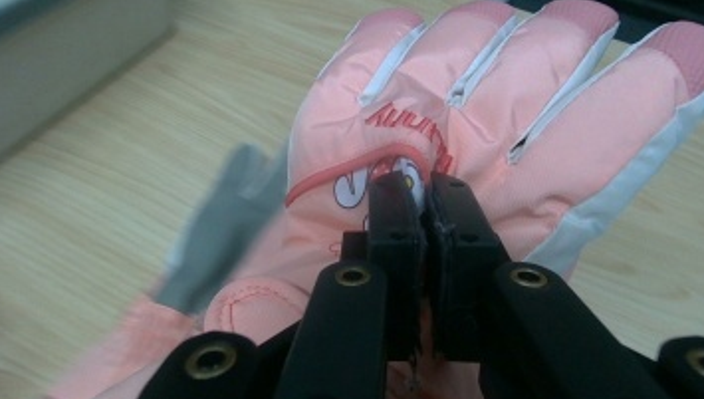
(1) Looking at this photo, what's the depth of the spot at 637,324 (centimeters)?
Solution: 24.7 cm.
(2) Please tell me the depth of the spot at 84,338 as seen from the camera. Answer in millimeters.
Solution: 241 mm.
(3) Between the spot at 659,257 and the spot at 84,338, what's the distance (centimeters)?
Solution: 34.9 cm.
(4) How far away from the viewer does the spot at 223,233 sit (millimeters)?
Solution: 276 mm.
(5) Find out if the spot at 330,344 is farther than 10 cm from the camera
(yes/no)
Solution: No.
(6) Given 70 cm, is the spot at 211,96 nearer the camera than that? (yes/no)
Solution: Yes.
